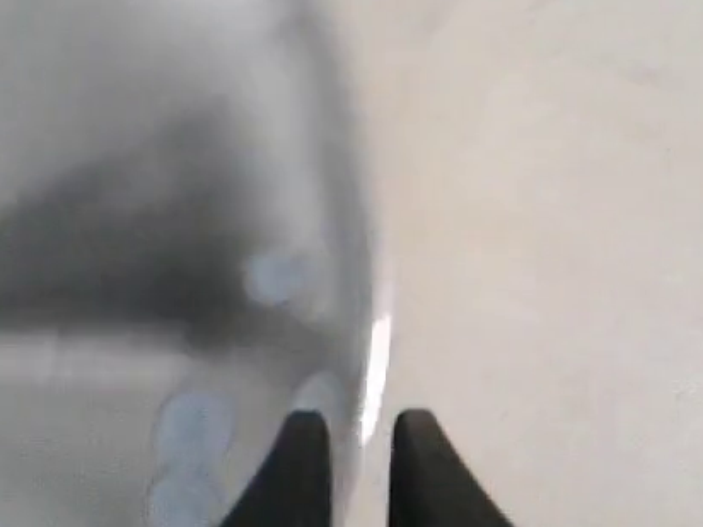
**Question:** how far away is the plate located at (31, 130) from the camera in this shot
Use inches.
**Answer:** 5.6 in

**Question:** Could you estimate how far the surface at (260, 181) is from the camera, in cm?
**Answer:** 15.1 cm

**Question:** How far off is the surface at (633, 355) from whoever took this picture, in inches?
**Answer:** 7.1 in

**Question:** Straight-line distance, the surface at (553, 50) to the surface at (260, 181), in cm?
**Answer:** 6.1 cm

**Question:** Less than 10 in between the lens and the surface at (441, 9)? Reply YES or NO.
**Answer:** YES

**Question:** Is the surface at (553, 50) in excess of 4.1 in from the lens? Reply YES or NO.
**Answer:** YES

